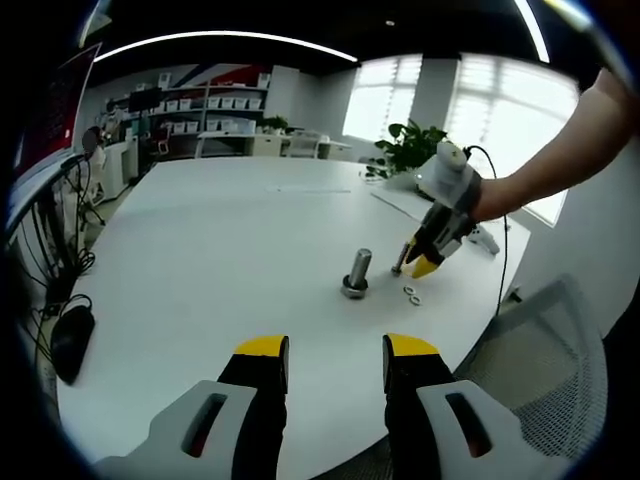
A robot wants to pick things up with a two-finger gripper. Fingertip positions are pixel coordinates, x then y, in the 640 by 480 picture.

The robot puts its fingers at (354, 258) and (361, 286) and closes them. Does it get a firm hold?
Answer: Yes

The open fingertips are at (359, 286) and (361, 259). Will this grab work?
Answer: Yes

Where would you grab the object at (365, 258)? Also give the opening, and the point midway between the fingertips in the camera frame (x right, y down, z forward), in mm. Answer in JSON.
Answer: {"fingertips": [[346, 269], [370, 276]], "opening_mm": 33, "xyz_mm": [33, 38, 268]}

